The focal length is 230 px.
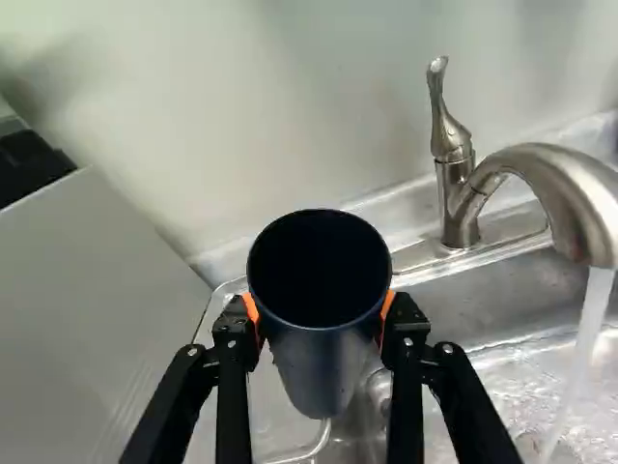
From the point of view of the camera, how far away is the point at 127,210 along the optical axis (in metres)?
0.363

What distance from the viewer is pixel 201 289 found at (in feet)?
1.521

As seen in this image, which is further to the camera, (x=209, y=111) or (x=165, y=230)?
(x=165, y=230)

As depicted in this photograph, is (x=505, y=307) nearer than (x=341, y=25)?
No

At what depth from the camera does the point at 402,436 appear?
0.271ft

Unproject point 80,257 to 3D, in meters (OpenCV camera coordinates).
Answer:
(-0.294, 0.020, 0.281)

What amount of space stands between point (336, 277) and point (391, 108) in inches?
12.61

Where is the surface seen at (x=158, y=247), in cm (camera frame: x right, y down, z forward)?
(-27.4, 1.1, 39.6)

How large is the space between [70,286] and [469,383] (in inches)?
15.29

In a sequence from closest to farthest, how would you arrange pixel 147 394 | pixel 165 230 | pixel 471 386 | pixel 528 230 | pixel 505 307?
pixel 471 386 < pixel 147 394 < pixel 528 230 < pixel 505 307 < pixel 165 230

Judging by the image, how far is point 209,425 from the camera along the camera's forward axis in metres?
0.307

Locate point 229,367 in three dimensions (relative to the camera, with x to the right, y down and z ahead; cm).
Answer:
(-4.2, 6.0, 11.0)

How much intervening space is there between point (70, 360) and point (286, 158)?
1.249ft

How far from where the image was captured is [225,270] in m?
0.504

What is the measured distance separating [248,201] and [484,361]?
0.532m

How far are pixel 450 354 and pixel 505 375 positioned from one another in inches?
16.72

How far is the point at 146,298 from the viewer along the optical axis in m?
0.347

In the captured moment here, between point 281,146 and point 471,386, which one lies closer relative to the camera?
point 471,386

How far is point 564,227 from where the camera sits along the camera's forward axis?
140 millimetres

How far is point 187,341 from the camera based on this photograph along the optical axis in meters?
0.392

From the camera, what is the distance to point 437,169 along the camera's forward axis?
12.40 inches

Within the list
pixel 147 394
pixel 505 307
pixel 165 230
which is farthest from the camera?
pixel 165 230

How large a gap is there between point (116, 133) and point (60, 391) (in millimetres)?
364
